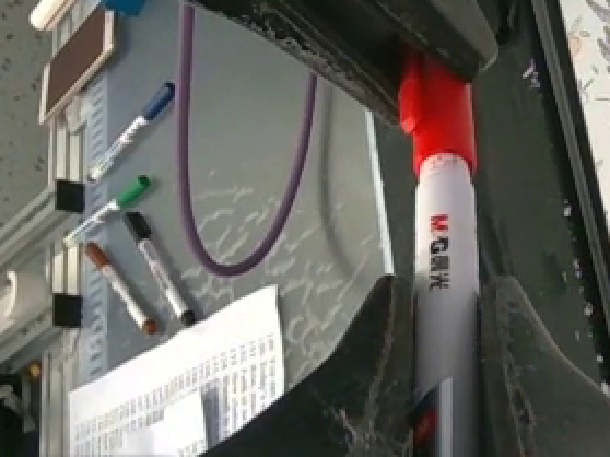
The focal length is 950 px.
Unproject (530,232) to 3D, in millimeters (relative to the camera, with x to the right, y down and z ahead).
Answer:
(111, 2, 456)

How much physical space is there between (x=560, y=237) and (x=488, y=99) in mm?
94

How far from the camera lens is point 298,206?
61.6cm

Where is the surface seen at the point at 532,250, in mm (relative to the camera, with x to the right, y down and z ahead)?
(112, 11, 454)

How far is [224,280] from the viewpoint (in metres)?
0.670

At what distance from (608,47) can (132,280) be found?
1.484 feet

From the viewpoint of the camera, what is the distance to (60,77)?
37.97 inches

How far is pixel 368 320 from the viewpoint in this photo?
0.119 m

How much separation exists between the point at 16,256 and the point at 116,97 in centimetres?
21.6

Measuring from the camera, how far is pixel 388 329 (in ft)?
0.382

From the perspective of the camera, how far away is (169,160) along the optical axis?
30.18 inches

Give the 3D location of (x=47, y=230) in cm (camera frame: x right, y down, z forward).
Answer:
(-23.3, 0.1, 92.4)

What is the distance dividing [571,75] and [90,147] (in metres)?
0.545

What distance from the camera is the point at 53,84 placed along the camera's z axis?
0.977 meters

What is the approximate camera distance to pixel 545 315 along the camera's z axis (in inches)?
17.40

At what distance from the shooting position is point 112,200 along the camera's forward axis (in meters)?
0.834

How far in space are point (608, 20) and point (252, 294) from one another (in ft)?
0.987

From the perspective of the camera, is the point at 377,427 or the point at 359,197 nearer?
the point at 377,427

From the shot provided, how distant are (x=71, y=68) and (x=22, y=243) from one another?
0.569 ft
